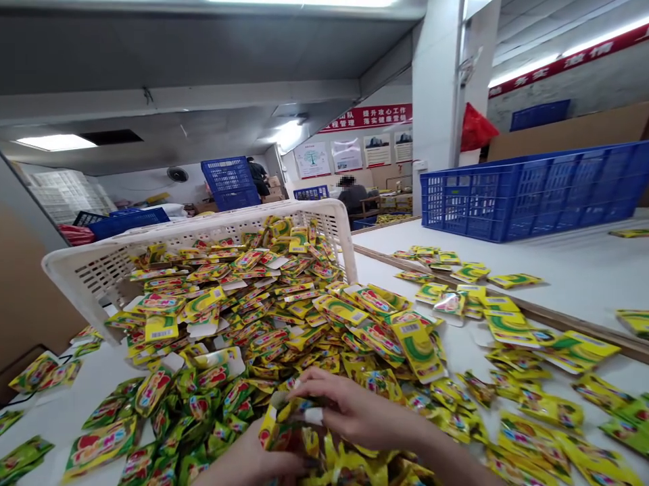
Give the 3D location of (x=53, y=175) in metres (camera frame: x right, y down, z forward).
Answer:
(-4.588, -1.530, 2.820)

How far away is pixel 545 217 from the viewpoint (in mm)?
1125

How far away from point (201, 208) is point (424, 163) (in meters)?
5.511

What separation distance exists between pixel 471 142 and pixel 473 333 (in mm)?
1843

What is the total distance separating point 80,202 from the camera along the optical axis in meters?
3.021

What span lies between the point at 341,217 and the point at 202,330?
1.505ft

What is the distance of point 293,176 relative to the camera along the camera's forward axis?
506.2cm

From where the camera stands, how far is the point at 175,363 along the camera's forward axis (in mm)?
400

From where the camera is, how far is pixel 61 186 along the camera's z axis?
9.560 ft

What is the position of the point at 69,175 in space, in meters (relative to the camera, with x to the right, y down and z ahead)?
(-4.362, -1.546, 2.896)

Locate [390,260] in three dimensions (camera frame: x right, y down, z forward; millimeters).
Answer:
(259, 92, 928)

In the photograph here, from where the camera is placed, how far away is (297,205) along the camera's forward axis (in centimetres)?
46.7

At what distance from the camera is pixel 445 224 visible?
1.333 metres

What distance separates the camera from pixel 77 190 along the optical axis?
3.059 m

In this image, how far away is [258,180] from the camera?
4.332 m
